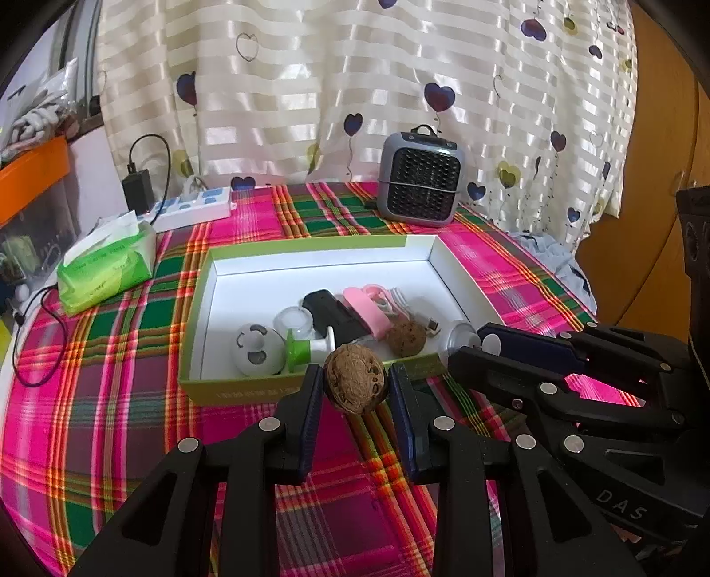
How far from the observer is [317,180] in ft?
1.597

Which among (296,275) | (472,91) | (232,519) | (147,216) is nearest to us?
(232,519)

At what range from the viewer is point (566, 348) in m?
0.096

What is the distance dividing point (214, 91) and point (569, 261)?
2.575 feet

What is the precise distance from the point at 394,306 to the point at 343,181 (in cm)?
37.3

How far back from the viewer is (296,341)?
0.177 meters

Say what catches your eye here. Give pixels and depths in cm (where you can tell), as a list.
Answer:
- cream striped curtain [311, 89]: 35.2 cm
- white power strip [195, 207]: 33.0 cm
- brown wrinkled walnut [354, 378]: 10.7 cm
- green tissue pack [107, 266]
- grey mini fan [420, 182]: 33.8 cm
- black adapter [139, 189]: 28.5 cm

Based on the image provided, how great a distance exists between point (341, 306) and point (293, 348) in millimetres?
57

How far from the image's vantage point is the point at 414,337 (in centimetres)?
19.6

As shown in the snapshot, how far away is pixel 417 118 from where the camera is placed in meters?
0.443

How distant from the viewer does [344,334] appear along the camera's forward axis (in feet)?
0.642

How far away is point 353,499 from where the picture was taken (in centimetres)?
12.9

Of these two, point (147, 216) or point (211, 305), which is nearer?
point (211, 305)

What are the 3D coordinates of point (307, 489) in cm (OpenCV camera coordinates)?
(-2.8, 11.0, 13.1)

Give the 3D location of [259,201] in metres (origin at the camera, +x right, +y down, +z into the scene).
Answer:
(-0.156, -0.163, 0.408)

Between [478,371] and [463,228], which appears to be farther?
[463,228]

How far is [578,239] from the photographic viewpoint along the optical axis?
0.671 m

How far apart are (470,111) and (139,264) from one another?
1.988ft
